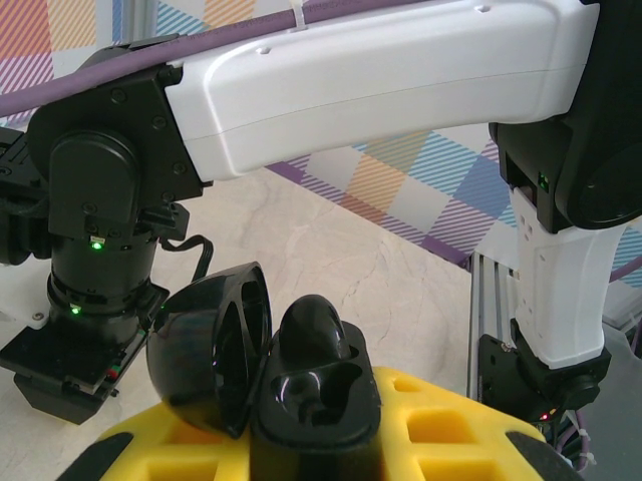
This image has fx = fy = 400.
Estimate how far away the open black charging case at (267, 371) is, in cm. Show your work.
Actual size ≈ 3.8 cm
Edges: (148, 371), (372, 371)
Apparent size = 372 - 148 = 224 px
Depth = focal length * actual size / apparent size = 400 * 3.8 / 224 = 6.8 cm
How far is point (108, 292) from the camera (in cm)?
23.4
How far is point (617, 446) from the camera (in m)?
0.491
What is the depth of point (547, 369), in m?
0.376
